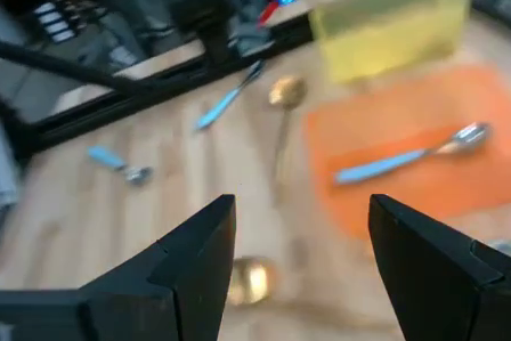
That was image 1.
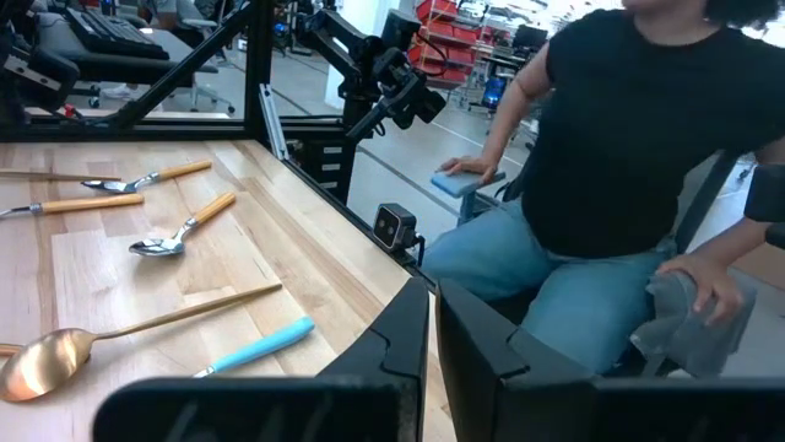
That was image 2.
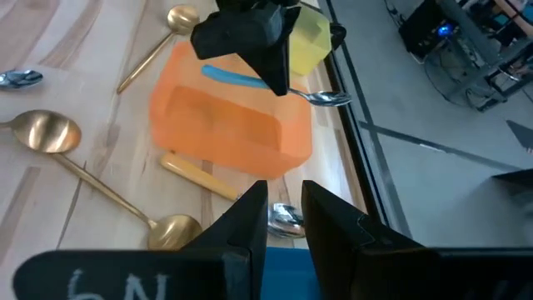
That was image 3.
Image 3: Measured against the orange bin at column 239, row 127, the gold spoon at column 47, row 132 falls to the left in the image.
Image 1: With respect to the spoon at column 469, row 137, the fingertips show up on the left side of the frame.
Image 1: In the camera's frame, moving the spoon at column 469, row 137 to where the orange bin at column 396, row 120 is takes 2.2 inches to the left, 0.8 inches up and 2.0 inches forward.
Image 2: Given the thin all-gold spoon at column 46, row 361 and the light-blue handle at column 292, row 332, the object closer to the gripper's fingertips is the light-blue handle.
